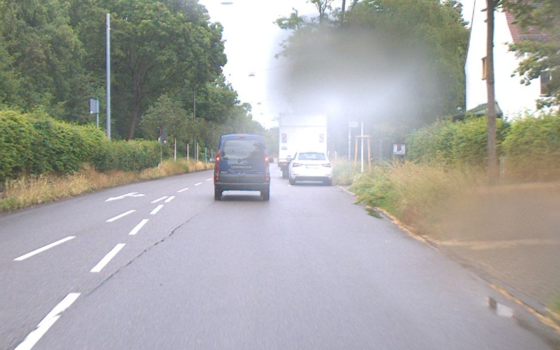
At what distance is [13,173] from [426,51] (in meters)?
39.0

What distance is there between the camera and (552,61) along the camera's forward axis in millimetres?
18986

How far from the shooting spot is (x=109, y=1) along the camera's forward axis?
74.0 m

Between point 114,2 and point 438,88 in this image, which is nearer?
point 438,88

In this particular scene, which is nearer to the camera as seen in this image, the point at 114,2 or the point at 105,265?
the point at 105,265

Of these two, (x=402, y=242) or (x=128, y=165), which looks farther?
(x=128, y=165)

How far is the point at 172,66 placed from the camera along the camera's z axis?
72974mm

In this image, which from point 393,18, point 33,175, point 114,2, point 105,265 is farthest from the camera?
point 114,2

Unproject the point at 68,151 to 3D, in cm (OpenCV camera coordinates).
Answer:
(-719, -76, 2895)

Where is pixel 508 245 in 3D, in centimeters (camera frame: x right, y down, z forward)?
(342, 101, 1302)

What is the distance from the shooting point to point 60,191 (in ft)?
87.1

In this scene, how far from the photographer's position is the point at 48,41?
183 feet

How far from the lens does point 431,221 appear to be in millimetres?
14692

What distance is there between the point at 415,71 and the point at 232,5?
1223 inches

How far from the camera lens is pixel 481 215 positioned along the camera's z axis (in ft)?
46.9

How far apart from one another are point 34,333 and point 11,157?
53.2 ft

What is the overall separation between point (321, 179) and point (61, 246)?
79.8 feet

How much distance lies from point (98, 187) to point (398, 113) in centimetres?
3199

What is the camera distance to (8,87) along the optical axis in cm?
4039

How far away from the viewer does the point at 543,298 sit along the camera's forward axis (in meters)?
8.89

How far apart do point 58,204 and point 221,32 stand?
56003 mm

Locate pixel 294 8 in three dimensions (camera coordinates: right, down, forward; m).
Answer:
(1.20, -13.54, 72.60)

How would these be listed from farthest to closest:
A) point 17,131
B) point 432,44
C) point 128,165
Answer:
point 432,44 → point 128,165 → point 17,131
